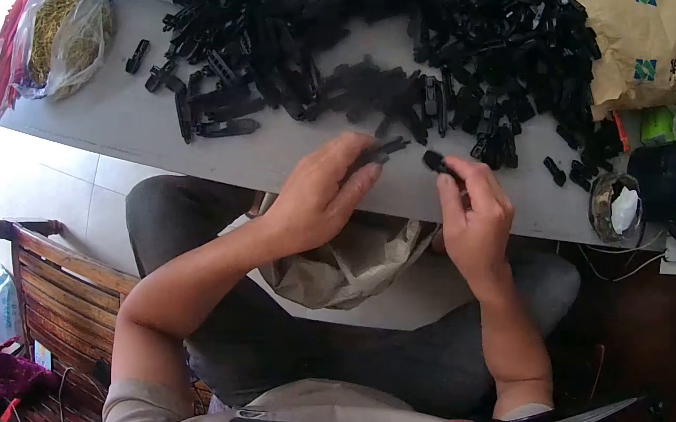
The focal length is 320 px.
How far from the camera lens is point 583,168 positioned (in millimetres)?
405

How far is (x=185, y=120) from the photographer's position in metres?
0.35

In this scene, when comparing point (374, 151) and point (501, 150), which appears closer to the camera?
point (374, 151)

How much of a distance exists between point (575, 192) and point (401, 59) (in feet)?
1.10

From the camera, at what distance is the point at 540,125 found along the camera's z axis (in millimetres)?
395

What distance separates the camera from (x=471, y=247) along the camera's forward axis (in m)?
0.31

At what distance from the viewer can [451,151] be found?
1.258 feet

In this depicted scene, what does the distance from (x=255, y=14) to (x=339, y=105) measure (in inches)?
6.12

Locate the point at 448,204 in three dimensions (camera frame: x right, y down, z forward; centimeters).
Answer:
(11.3, -0.6, 32.0)

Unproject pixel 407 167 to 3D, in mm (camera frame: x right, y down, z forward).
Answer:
(85, -54, 391)

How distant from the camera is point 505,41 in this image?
35.0cm

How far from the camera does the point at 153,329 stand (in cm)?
32.3

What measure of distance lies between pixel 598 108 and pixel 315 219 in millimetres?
456

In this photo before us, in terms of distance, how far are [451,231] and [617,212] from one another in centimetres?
32.0

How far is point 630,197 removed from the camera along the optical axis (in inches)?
14.00

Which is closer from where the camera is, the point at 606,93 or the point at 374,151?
the point at 374,151

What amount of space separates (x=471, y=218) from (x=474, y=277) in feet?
0.24

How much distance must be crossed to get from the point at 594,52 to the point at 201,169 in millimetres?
571

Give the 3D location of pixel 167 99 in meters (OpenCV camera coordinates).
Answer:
(-0.219, -0.132, 0.349)

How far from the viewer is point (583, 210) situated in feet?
1.32
